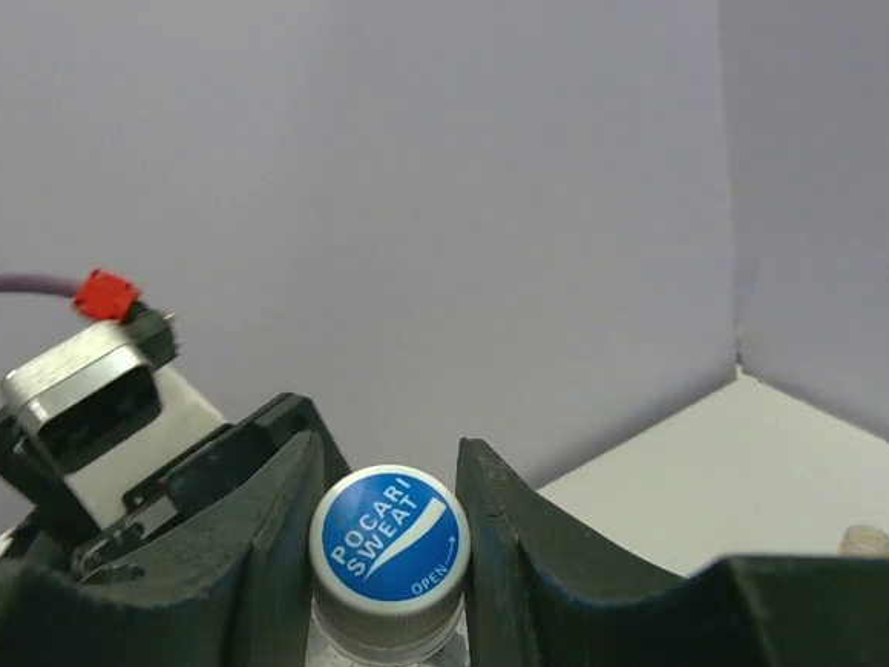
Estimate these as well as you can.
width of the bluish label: 2.3 centimetres
